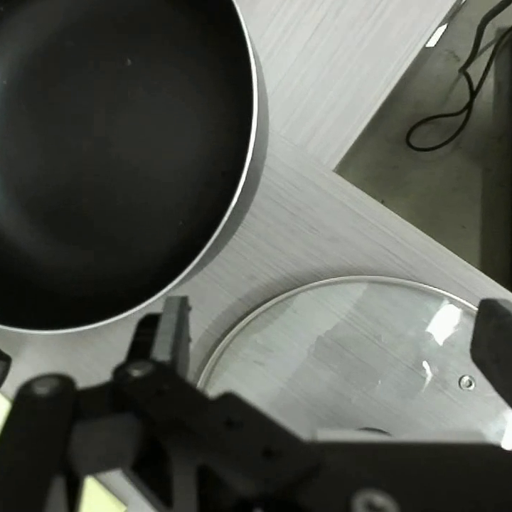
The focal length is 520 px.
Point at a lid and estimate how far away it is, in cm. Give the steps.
Pixel: (345, 358)
Opposite edges: (366, 429), (375, 277)
Apparent size = √((375 − 366)² + (429 − 277)²) = 152 px
Physical size ≈ 10.8 cm
Depth = focal length × physical size / apparent size = 520 × 10.8 / 152 = 36.9 cm
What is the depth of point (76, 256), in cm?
38.2
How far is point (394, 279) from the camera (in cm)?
35.4
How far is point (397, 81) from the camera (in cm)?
34.4
